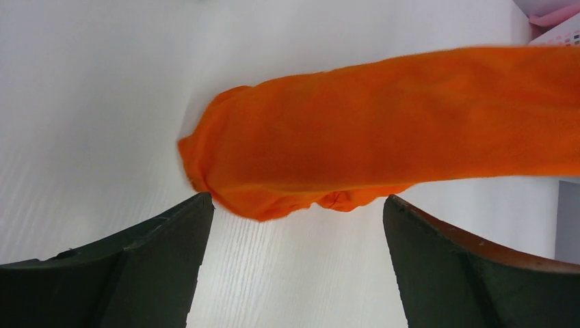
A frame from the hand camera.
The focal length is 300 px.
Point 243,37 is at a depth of 29.6 centimetres.
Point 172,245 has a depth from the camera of 10.3 centimetres.
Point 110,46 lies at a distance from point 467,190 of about 52.1 centimetres.
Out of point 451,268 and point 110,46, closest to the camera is point 451,268.
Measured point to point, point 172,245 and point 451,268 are 9.0 centimetres apart.
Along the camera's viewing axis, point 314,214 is 33.1 centimetres out.
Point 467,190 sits 48.6 centimetres from the camera.
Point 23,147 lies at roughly 20.8 centimetres from the camera.
